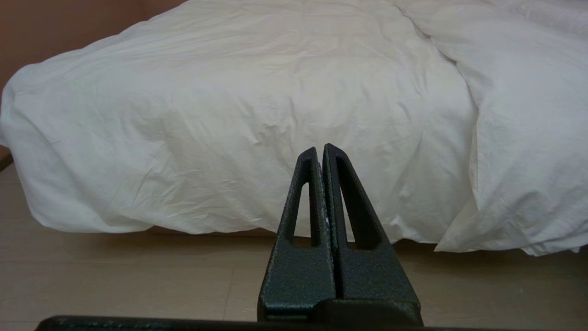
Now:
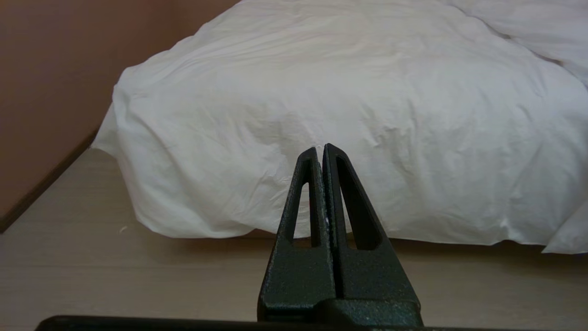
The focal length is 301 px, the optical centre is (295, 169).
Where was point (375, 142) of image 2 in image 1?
[256, 140]
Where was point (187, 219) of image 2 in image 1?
[79, 214]
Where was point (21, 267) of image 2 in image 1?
out of view
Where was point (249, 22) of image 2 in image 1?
[180, 21]
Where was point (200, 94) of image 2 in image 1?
[89, 92]
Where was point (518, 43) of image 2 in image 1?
[431, 42]
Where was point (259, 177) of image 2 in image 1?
[145, 173]
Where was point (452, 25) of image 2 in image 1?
[381, 24]
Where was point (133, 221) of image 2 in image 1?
hidden
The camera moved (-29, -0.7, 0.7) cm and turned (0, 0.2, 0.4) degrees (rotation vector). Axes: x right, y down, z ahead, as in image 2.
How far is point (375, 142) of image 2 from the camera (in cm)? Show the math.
Match in image 1: (256, 140)
Lens distortion: small
Without the rotation = (256, 140) rotated by (0, -0.2, -0.4) degrees = (255, 140)
Disparity in x = 255 - 375 = -120 px
Pixels from centre = 255 - 295 = -40 px
Depth = (focal length * move right - pixels from centre * move ahead) / disparity = (301 * (-29) - (-40) * 0.7) / (-120) = (-8729 - (-28)) / (-120) = -8701 / (-120) = 72.5 cm
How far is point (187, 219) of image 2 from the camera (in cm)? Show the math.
Match in image 1: (79, 214)
Lens distortion: small
Without the rotation = (79, 214) rotated by (0, -0.2, -0.4) degrees = (78, 216)
Disparity in x = 78 - 187 = -109 px
Pixels from centre = 78 - 295 = -217 px
Depth = (focal length * move right - pixels from centre * move ahead) / disparity = (301 * (-29) - (-217) * 0.7) / (-109) = (-8729 - (-151.9)) / (-109) = -8577.1 / (-109) = 78.7 cm
